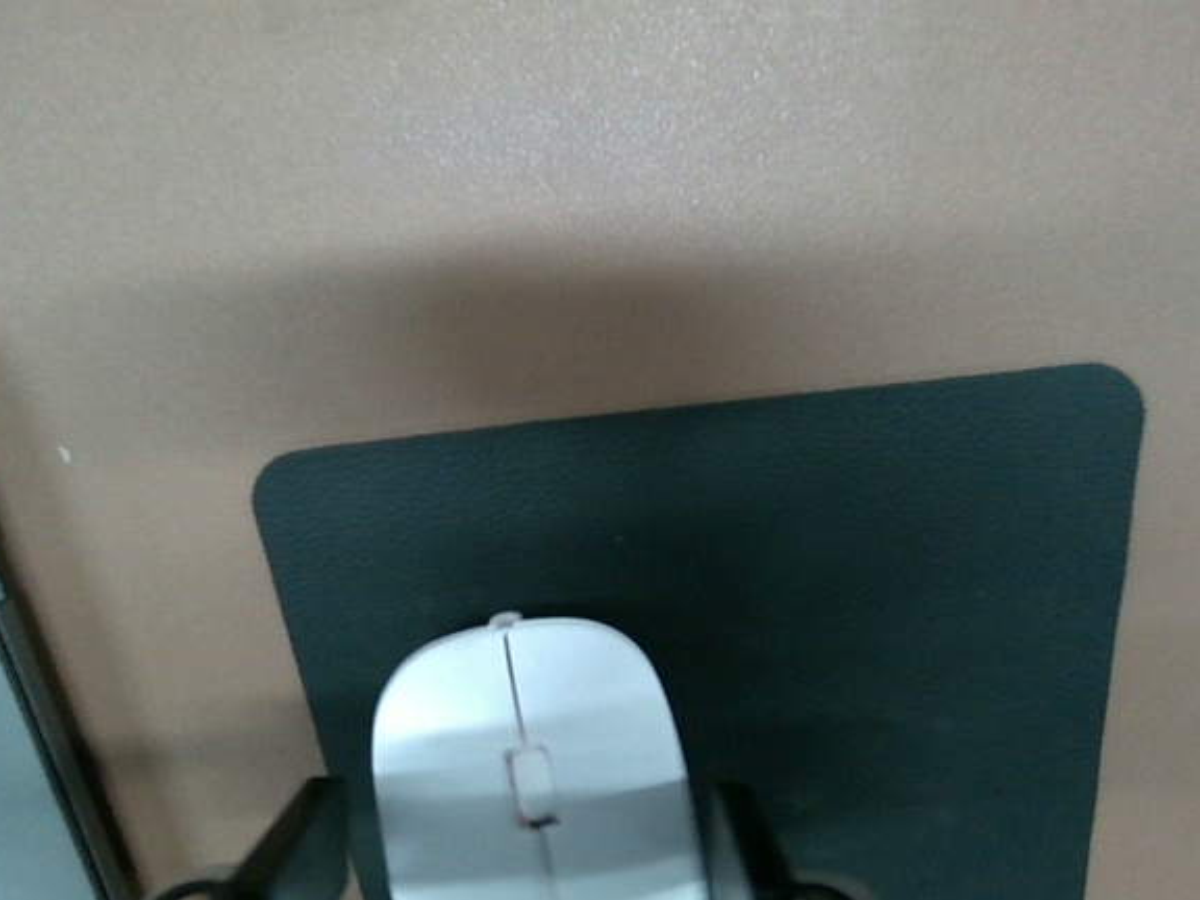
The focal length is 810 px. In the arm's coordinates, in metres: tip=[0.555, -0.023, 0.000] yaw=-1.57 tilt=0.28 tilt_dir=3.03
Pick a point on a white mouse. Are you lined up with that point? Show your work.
White mouse: at (530, 836)
Where the gripper would land: (528, 814)
Offset right in the picture ≈ 0.002 m
Offset up in the picture ≈ 0.009 m, ignoring height (the point only appears below the landing spot because of the viewpoint)
Picture right, in the arm's axes = (cos(yaw), sin(yaw)) = (cos(-1.57), sin(-1.57)) = (0.001, -1.000)
Picture up, in the arm's axes = (-sin(yaw), cos(yaw)) = (1.000, 0.001)
Move = offset right * picture right + offset up * picture up = 0.002 * (0.001, -1.000) + 0.009 * (1.000, 0.001) = (0.009, -0.002) m
Goal = tip + move = (0.555, -0.023) + (0.009, -0.002) = (0.564, -0.025) m
Distance to move = sqrt(0.009^2 + (-0.002)^2) = 0.009 m
Lined up (within 0.02 m)? 0.009 < 0.02, so yes
